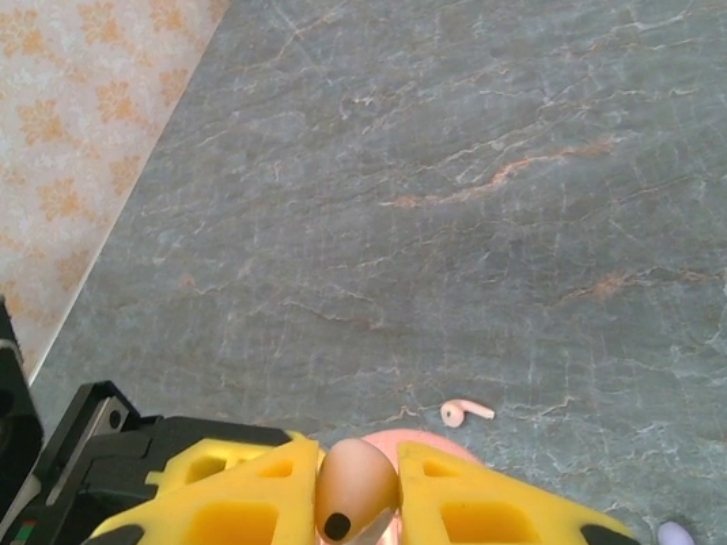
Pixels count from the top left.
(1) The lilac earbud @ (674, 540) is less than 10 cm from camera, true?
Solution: No.
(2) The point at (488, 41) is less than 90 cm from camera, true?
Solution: Yes.
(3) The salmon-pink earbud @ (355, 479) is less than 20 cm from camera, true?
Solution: Yes.
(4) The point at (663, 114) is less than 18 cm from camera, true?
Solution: No.
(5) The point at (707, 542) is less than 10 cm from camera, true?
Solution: No.
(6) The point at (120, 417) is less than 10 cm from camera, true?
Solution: No.
